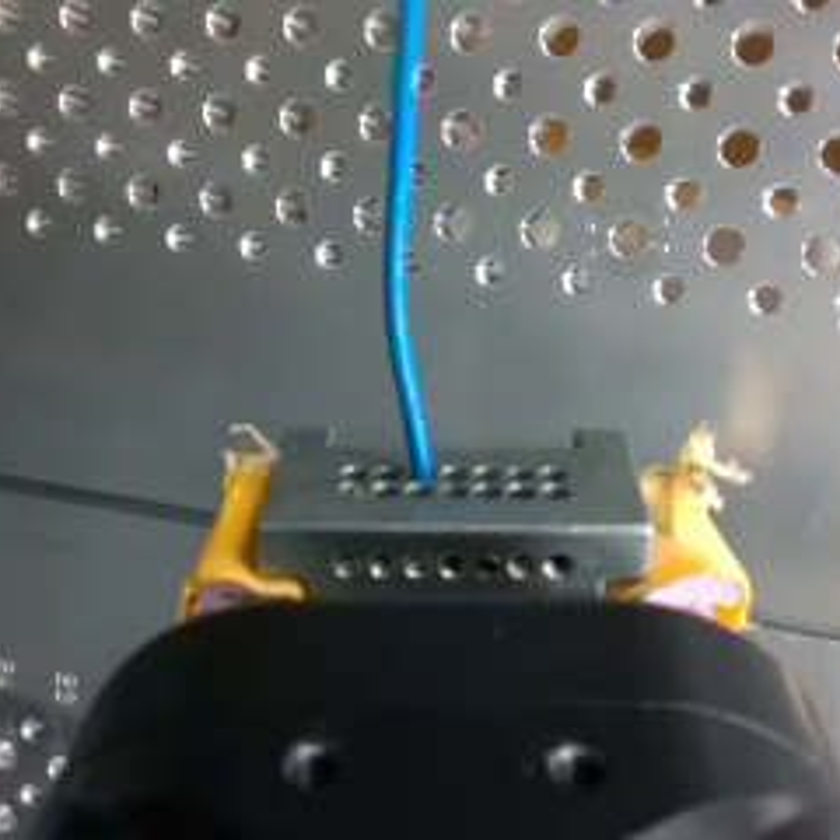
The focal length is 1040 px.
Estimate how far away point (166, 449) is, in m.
0.276
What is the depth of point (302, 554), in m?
0.114
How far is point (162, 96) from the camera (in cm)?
25.9
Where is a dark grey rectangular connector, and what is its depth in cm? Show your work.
Pixel: (526, 526)
Edges: (264, 514), (642, 514)
Apparent span = 642 − 264 = 378 px
True span ≈ 4.1 cm
Distance from the camera = focal length × true span / apparent span = 1040 × 4.1 / 378 = 11.3 cm
